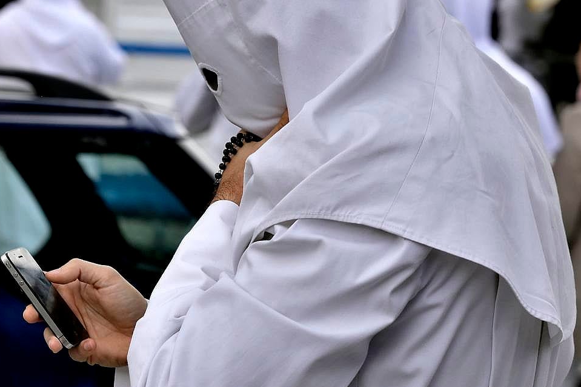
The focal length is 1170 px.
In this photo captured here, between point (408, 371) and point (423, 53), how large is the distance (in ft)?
1.31

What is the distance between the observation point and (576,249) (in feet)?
14.5

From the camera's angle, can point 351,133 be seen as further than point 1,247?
No

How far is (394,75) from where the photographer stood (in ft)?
4.80

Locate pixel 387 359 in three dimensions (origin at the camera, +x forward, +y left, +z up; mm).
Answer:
(1465, -120, -206)

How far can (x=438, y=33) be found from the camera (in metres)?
1.53

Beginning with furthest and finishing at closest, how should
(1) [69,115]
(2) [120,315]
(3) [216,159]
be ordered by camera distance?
(3) [216,159] → (1) [69,115] → (2) [120,315]

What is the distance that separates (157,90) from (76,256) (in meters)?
11.6

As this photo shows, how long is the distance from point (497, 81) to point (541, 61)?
10.5m

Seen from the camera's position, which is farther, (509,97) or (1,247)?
(1,247)

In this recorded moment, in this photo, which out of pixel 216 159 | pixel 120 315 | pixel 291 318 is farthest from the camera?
pixel 216 159

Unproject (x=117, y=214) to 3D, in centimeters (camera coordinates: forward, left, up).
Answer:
(298, 44, -5)

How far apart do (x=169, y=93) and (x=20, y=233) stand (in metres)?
10.9

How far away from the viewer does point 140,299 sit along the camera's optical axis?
1.67 m

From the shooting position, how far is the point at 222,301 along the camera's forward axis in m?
1.41

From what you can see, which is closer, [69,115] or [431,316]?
[431,316]

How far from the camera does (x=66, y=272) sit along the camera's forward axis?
163cm

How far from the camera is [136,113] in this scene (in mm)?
3021

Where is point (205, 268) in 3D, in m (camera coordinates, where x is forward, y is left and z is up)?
(1.54, 0.11, -0.10)

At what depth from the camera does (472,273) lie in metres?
1.48

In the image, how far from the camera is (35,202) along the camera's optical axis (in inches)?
116

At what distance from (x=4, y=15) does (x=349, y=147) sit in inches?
201

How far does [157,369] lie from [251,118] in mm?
359
